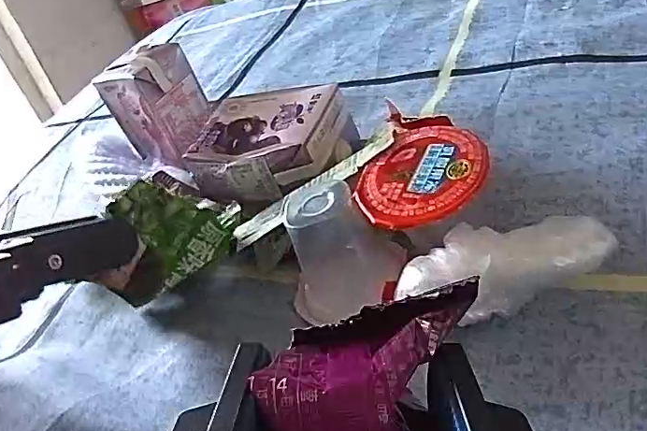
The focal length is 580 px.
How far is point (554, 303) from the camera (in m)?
0.178
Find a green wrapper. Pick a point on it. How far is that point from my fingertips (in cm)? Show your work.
Where the fingertips would meet: pixel (350, 378), depth ≈ 12.9 cm
Green wrapper: pixel (185, 234), depth ≈ 22.3 cm
Forward = object depth - fingertip depth = 22.3 - 12.9 = 9.4 cm
Right of the fingertips ≈ -6.5 cm
Down from the fingertips ≈ -3.1 cm
Total distance = sqrt(forward^2 + right^2 + down^2) = sqrt(9.4^2 + (-6.5)^2 + (-3.1)^2) = 11.8 cm
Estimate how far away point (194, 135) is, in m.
0.282
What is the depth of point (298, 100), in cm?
27.5
